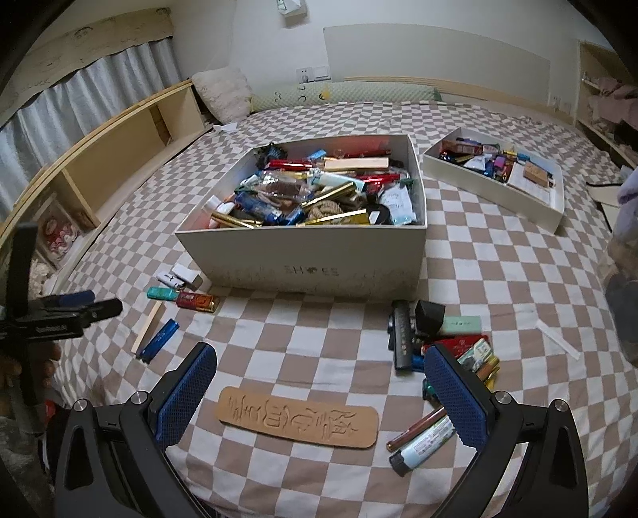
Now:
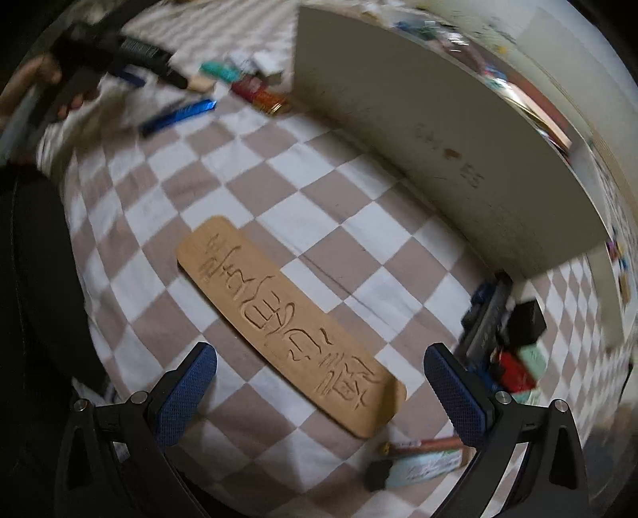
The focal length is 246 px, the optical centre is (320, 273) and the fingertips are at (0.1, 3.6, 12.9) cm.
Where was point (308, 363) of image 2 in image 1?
[311, 428]
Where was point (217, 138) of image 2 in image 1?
[193, 344]
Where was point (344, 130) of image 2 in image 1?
[256, 291]
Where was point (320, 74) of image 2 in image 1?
[219, 267]
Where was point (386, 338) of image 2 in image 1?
[346, 391]
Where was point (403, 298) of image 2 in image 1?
[342, 365]
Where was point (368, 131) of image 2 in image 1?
[267, 285]
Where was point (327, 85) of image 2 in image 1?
[228, 271]
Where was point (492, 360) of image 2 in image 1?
[423, 353]
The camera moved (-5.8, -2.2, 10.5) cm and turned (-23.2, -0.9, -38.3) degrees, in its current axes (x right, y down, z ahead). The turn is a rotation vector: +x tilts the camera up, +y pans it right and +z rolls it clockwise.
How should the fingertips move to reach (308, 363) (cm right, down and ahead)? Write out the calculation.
Same point in image 1: (311, 428)
Lens distortion: too large to triangulate
Depth ≈ 13.0 cm
Right of the camera ≈ -0.7 cm
Down from the camera ≈ 5.0 cm
Offset = (right, down, depth) − fingertips = (-0.7, 5.0, 13.0) − (0.1, 3.6, 12.9) = (-0.8, 1.4, 0.1) cm
Would the fingertips close on that exact spot? maybe
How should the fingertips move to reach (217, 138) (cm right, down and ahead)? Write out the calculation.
Same point in image 1: (193, 344)
Lens distortion: too large to triangulate
Depth ≈ 17.6 cm
Right of the camera ≈ -8.9 cm
Down from the camera ≈ -11.8 cm
Offset = (right, down, depth) − fingertips = (-8.9, -11.8, 17.6) − (0.1, 3.6, 12.9) = (-9.0, -15.4, 4.7) cm
Would the fingertips close on that exact spot? no
